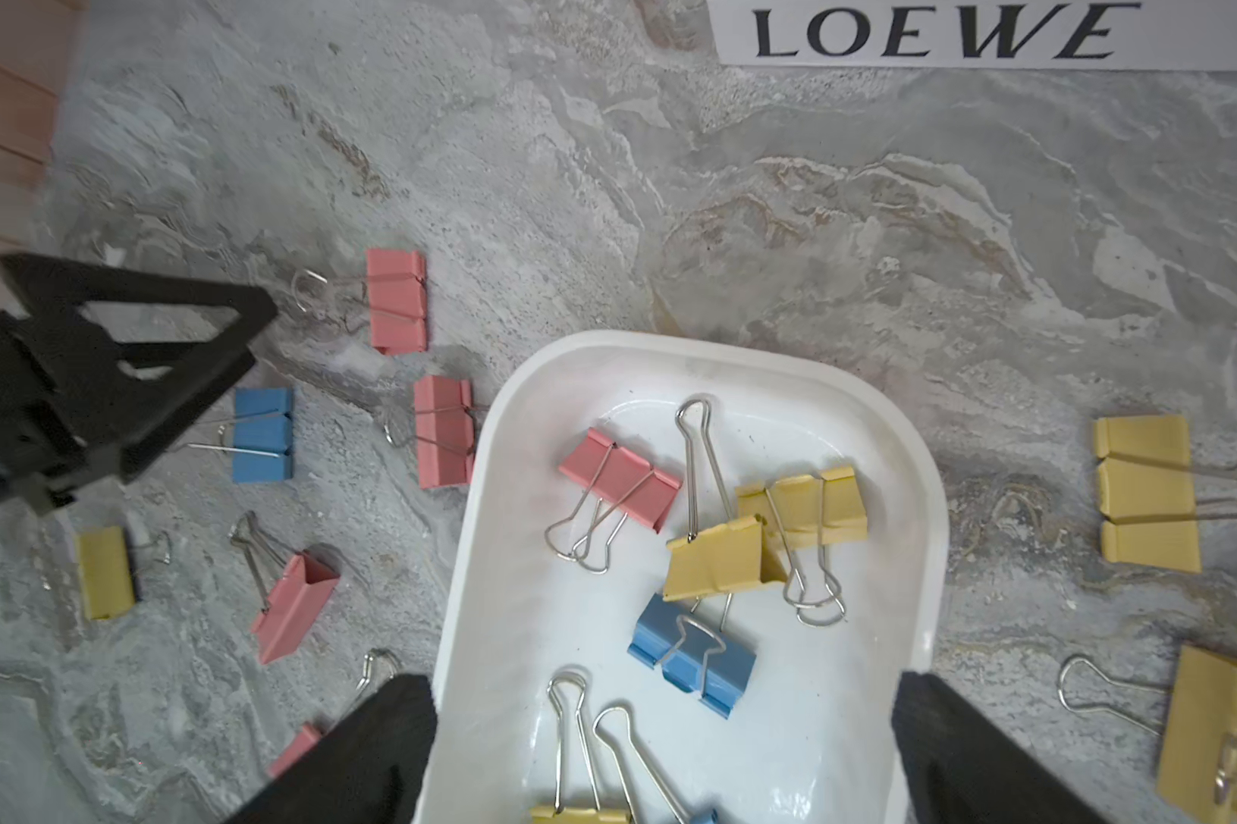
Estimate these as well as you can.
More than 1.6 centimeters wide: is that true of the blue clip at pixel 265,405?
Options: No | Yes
Yes
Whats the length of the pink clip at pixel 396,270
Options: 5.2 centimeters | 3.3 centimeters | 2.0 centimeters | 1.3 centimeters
5.2 centimeters
